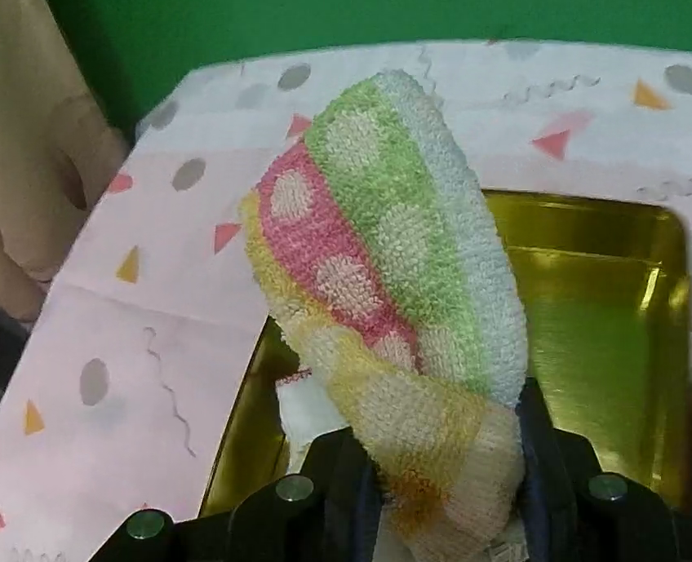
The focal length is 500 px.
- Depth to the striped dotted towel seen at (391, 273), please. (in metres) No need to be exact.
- roughly 0.10 metres
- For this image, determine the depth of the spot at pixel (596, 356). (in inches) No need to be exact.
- roughly 8 inches
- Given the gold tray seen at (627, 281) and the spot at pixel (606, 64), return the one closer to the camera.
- the gold tray seen at (627, 281)
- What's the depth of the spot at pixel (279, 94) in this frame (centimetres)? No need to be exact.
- roughly 41 centimetres
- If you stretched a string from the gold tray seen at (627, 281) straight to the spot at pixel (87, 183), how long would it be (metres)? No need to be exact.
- roughly 0.56 metres
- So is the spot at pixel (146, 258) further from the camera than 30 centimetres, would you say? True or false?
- true
